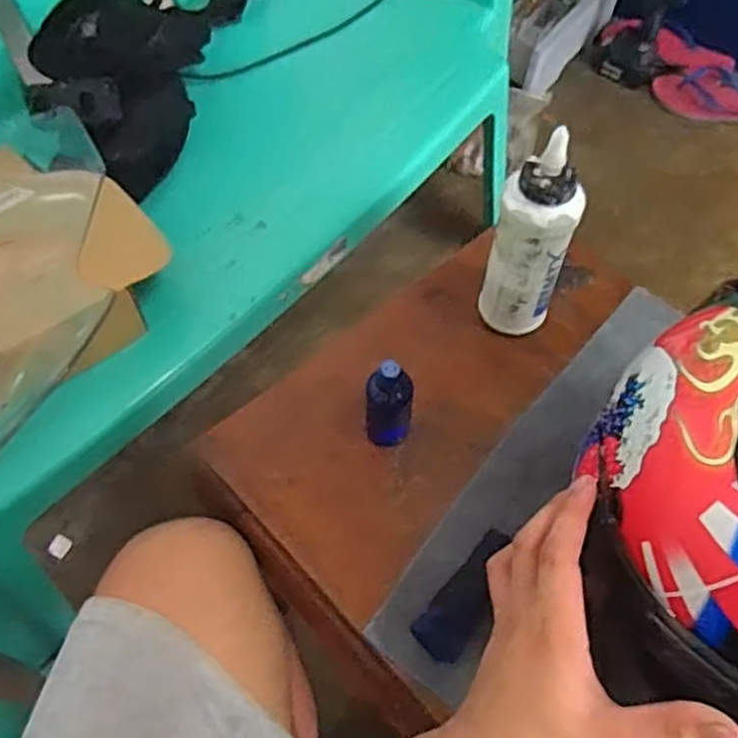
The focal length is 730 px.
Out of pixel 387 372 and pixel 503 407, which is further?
pixel 503 407

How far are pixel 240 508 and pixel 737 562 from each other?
37.1 centimetres

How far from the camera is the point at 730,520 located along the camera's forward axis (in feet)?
1.08

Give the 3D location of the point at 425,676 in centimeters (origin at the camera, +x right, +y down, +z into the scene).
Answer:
(4.0, 21.4, 49.7)

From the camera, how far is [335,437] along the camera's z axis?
60.4 cm

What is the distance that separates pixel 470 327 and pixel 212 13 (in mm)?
622

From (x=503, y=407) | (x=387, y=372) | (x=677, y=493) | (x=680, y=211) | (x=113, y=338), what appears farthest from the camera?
(x=680, y=211)

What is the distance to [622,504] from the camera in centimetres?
38.8

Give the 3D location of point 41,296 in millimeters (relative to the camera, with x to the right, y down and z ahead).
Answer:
(-292, -62, 671)

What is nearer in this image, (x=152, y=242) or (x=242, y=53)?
(x=152, y=242)

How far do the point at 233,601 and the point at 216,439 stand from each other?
0.13 metres

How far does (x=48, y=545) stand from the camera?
3.413 ft

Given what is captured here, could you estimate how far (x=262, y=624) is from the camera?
21.33 inches

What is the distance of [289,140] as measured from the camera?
3.056 ft

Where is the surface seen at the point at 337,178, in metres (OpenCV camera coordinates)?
(-0.036, -0.221, 0.877)

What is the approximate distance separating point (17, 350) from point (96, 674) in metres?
0.30

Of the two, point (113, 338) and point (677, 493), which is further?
point (113, 338)

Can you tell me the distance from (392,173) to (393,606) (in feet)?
1.73

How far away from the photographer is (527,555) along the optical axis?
387 millimetres

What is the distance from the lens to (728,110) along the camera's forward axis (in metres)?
1.48

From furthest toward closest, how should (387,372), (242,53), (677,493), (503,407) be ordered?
1. (242,53)
2. (503,407)
3. (387,372)
4. (677,493)

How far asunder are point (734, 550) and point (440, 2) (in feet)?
3.00

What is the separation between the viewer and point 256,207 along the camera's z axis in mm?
847
